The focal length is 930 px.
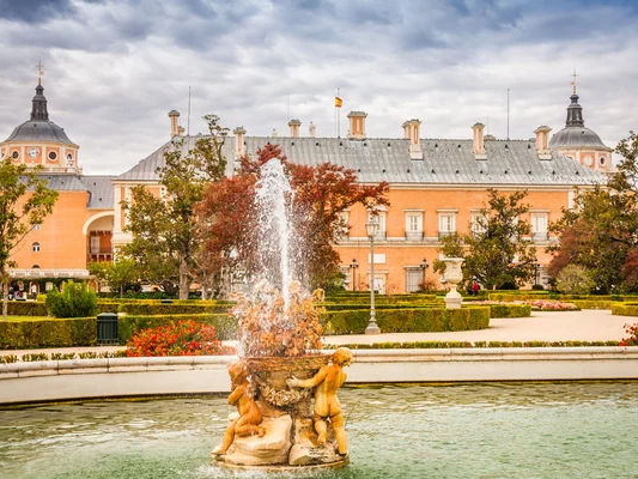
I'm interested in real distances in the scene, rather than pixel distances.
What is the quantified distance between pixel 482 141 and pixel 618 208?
72.0 ft

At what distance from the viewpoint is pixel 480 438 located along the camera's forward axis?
10181 millimetres

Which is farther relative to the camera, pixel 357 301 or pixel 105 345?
pixel 357 301

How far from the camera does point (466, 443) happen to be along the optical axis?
995 cm

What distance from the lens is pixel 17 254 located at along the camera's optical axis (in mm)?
79090

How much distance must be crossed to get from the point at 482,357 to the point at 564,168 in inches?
1999

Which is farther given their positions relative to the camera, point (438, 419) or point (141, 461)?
point (438, 419)

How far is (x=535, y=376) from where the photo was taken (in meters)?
14.4

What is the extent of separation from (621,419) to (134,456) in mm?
5735

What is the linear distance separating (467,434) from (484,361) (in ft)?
13.6

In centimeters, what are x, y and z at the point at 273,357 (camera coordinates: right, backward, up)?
(-42, -853, -108)

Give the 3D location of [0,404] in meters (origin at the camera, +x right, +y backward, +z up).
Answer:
(-4.25, -12.48, -2.19)

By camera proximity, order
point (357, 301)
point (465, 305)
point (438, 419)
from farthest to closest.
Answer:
point (357, 301), point (465, 305), point (438, 419)

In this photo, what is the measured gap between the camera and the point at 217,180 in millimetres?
37661

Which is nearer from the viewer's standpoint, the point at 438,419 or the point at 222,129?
the point at 438,419

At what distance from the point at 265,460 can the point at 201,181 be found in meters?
30.0

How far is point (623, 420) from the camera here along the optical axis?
11.1 m

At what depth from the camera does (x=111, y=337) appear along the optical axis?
1929cm

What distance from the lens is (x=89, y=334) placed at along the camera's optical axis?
1938cm

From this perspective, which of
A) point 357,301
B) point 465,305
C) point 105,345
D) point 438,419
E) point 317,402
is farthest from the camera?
point 357,301

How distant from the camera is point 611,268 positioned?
41861mm

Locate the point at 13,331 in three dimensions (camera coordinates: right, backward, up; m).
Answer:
(-6.05, -18.55, -1.81)

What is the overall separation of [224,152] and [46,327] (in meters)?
43.9
